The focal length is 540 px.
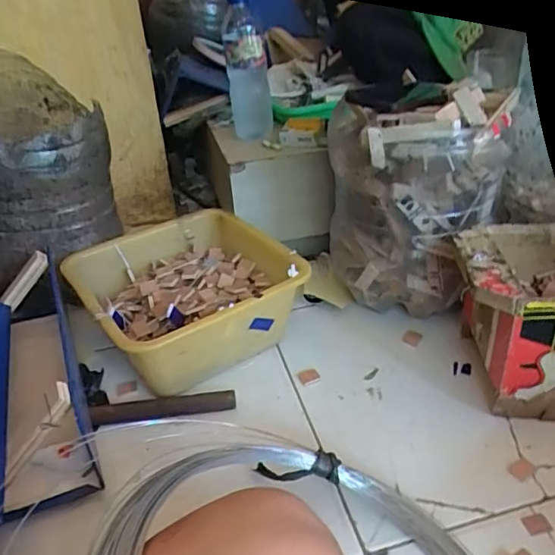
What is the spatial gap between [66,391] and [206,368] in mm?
199

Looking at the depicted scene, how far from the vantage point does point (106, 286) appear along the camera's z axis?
810 mm

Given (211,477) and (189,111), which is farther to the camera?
(189,111)

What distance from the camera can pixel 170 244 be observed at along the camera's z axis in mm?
857

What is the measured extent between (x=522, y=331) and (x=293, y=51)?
104.8cm

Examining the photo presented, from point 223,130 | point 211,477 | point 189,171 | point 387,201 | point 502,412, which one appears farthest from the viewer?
point 189,171

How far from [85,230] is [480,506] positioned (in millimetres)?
620

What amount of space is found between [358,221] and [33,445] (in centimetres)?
50.6

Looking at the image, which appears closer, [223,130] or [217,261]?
[217,261]

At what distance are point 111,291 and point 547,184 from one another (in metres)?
0.630

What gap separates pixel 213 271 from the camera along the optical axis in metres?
0.779

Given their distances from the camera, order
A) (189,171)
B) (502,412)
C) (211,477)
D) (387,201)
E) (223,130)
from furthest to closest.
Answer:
(189,171)
(223,130)
(387,201)
(502,412)
(211,477)

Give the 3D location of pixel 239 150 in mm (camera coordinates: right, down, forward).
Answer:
(-62, -207, 882)

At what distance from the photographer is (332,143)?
2.591 ft

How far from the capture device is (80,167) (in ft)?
2.463

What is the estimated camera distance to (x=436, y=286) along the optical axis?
0.736 metres

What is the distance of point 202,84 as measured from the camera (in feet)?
3.565

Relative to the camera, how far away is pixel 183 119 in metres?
1.050

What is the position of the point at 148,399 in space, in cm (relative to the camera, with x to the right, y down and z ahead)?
(-16.1, 15.4, 68.0)

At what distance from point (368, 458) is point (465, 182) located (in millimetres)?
354

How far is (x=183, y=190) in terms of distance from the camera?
1186mm

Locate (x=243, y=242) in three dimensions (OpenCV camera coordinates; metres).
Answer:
(-0.052, -0.055, 0.842)

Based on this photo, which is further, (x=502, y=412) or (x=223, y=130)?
(x=223, y=130)
